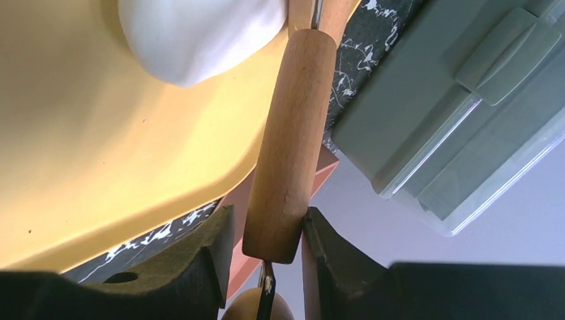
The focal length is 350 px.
Looking at this photo, what's the depth of pixel (x=155, y=106)? 16.1 cm
Depth reading at pixel (x=200, y=176)? 25.2 cm
Do you think pixel (x=209, y=187) or pixel (x=515, y=6) is closer to the camera? Pixel (x=209, y=187)
how far is pixel (x=127, y=177) from pixel (x=155, y=106) in real life 4.5 cm
